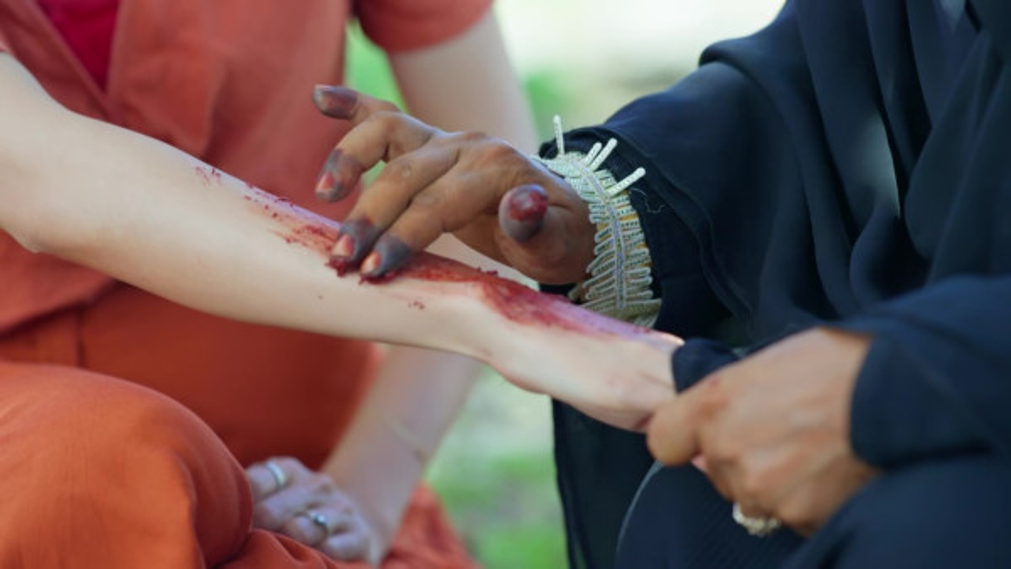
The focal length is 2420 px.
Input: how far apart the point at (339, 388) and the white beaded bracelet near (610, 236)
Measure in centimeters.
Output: 21.0 centimetres
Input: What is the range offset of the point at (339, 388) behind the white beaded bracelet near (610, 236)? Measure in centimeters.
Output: 16.3 centimetres
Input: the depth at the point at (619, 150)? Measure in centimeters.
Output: 94.8 centimetres
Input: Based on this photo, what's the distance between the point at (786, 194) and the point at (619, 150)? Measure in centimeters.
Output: 6.7 centimetres
